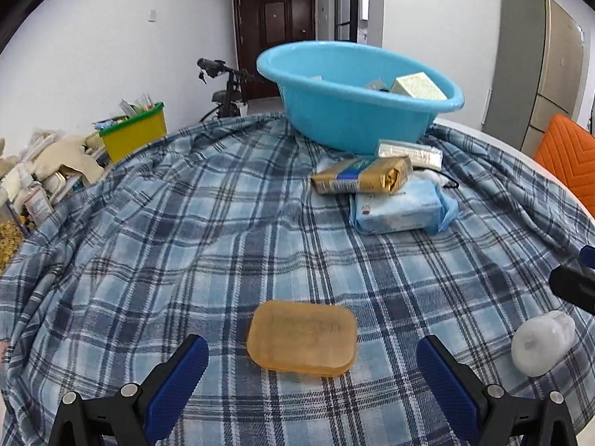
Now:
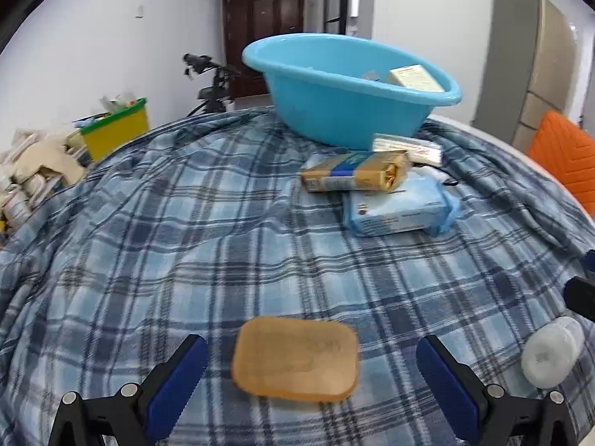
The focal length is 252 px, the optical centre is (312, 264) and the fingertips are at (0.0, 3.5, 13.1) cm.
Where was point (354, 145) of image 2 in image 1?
[362, 150]
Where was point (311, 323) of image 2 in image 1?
[317, 307]
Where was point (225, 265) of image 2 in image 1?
[241, 257]
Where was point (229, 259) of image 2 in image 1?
[245, 252]
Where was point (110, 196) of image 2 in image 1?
[133, 195]
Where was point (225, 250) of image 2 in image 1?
[241, 245]
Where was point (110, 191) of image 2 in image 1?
[132, 190]
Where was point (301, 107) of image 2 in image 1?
[311, 115]
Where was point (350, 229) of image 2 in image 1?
[355, 227]
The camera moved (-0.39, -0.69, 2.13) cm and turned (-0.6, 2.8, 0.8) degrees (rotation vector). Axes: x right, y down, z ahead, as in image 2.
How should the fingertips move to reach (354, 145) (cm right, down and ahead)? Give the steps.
Same point in image 1: (362, 150)
Lens distortion: small
With the camera's turn undone = (362, 150) rotated by (0.6, -2.8, -0.8) degrees = (348, 147)
Parallax in x = 348 - 354 = -6 px, too small to triangulate
Depth by eye: about 29.3 cm
Right of the camera: about 5.4 cm
Down from the camera: about -15.1 cm
From the fingertips = (right, down, depth) - fingertips = (5.4, -15.1, 29.3) - (0.0, 3.5, 13.1) = (5.4, -18.6, 16.2) cm
Is that point where the fingertips would close? no
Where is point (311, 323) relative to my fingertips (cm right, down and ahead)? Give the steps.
Same point in image 1: (317, 307)
Lens distortion: small
With the camera's turn undone = (317, 307) rotated by (0.6, -2.8, -0.8) degrees = (305, 304)
Parallax in y = 304 - 323 = -19 px
Pixels from centre = 304 - 264 = 40 px
Depth = (focal length * move down - pixels from centre * move ahead) / parallax = (252 * (-0.69) - 40 * 2.13) / (-19) = (-173.88 - 85.2) / (-19) = -259.08 / (-19) = 13.6 cm
Right of the camera = (x - centre x) * depth / focal length = (311 - 312) * 13.6 / 252 = -0.1 cm
Down from the camera = (y - centre y) * depth / focal length = (323 - 264) * 13.6 / 252 = 3.2 cm
From the fingertips = (right, down, depth) - fingertips = (-0.1, 3.2, 13.6) - (0.0, 3.5, 13.1) = (-0.1, -0.3, 0.5) cm
Is that point where the fingertips would close? maybe
